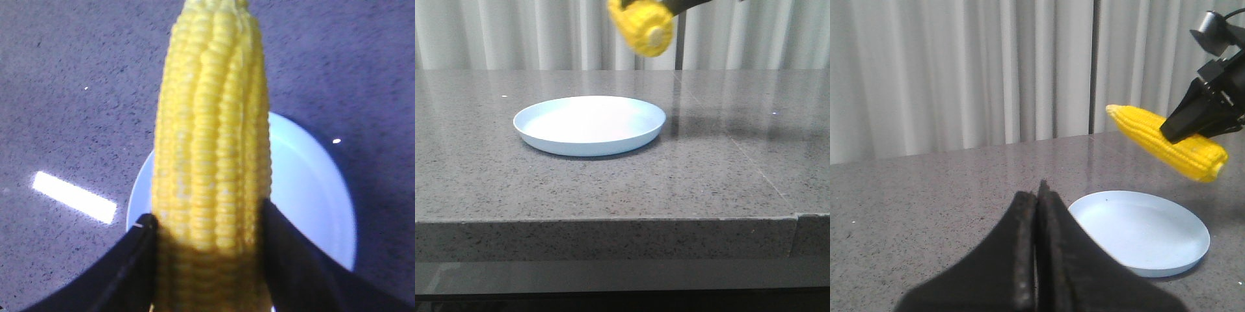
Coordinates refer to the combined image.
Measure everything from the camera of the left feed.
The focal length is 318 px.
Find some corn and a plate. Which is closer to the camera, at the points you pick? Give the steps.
Corn: pixel (211, 157), depth ≈ 10.9 cm
Plate: pixel (311, 195), depth ≈ 23.3 cm
Compare the depths: 10.9 < 23.3
Closer: corn
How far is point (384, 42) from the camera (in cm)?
24.9
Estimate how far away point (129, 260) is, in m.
0.085
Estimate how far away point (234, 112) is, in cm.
11.3
